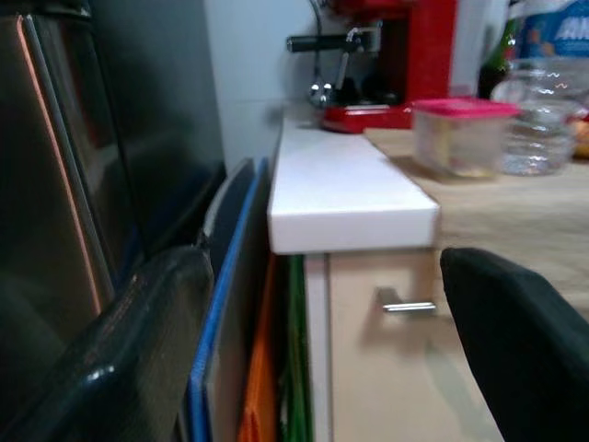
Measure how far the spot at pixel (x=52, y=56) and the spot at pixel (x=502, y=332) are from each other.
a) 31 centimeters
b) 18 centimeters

a)

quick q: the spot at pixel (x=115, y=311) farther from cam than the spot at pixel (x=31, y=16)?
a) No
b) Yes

a)

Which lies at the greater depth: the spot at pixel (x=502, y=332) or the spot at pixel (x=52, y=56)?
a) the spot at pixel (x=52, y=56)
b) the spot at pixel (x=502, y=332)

a)

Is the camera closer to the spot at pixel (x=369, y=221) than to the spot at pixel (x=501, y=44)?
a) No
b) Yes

b)

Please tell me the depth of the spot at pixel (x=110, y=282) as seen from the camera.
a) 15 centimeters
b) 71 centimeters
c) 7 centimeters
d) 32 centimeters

d)

